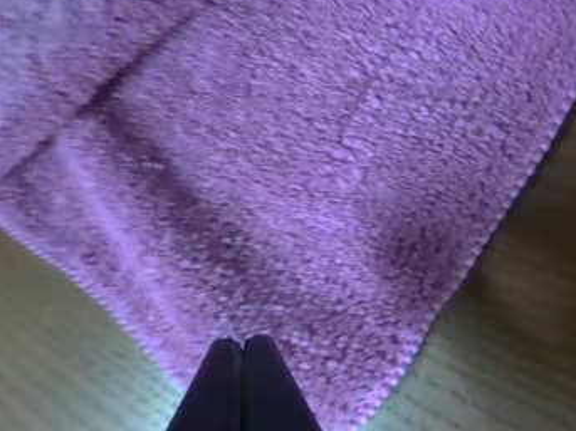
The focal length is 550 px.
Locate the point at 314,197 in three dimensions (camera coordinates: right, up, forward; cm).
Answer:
(0.6, 0.5, 13.6)

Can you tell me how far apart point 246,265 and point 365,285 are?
0.099 ft

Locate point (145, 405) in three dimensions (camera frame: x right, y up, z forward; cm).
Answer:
(-4.2, -5.5, 15.8)

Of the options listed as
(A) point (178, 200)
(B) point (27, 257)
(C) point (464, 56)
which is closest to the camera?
(C) point (464, 56)

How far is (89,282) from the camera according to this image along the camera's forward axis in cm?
15.8

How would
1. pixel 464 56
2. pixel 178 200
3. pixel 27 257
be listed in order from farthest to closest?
1. pixel 27 257
2. pixel 178 200
3. pixel 464 56

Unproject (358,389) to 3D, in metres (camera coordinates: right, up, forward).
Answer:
(0.016, -0.041, 0.133)

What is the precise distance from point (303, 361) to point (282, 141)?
5.4 centimetres

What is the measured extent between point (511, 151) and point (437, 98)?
2.0cm

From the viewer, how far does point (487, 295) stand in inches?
4.93

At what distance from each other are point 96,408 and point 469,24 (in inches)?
5.78

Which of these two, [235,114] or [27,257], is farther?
[27,257]

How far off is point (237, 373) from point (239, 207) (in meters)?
0.068

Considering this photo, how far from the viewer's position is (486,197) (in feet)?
0.406

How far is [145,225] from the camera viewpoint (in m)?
0.146

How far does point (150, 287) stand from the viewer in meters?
0.147

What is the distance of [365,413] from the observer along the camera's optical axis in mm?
134

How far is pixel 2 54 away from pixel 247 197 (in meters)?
0.081

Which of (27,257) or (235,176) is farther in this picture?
(27,257)

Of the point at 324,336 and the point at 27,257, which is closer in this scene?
the point at 324,336

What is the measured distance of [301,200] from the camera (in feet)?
0.449

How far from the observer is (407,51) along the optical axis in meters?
0.127

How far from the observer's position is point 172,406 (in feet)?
0.508
